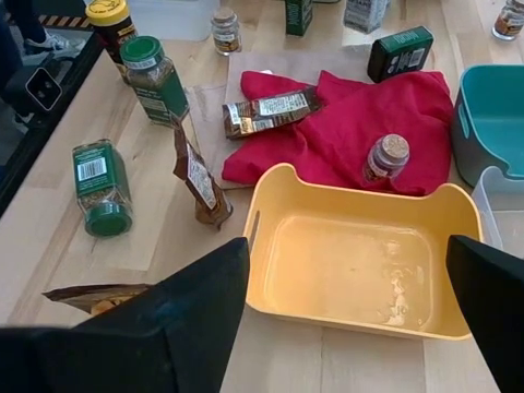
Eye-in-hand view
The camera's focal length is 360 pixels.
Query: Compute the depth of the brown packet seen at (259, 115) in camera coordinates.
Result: approximately 44.5 cm
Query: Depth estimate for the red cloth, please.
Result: approximately 46.4 cm
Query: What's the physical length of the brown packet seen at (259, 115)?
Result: approximately 12.6 cm
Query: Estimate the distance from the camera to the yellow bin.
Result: approximately 38.8 cm
